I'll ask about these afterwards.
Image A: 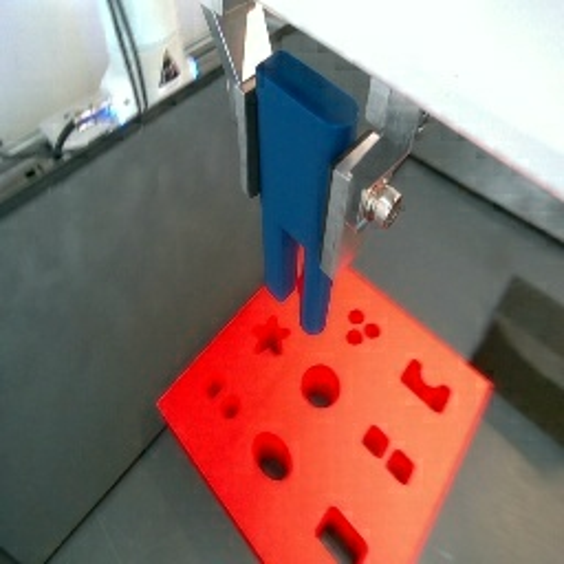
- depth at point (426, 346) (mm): 352
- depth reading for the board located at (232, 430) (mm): 316
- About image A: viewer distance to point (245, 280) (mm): 418
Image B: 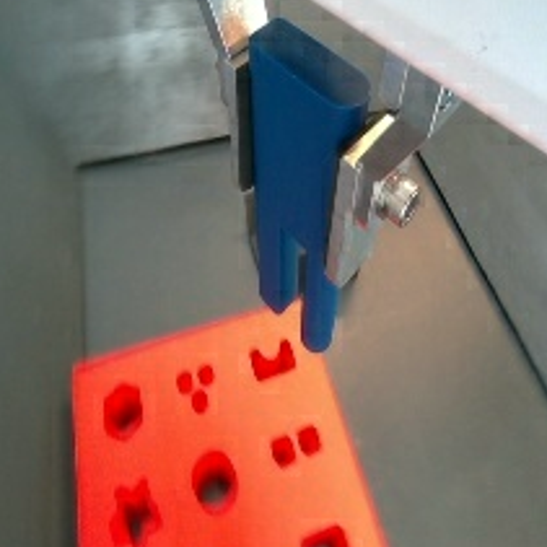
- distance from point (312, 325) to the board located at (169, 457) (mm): 229
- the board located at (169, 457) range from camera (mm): 341
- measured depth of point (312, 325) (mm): 166
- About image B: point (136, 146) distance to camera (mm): 572
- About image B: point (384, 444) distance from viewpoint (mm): 417
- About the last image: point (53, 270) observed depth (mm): 438
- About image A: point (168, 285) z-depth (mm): 368
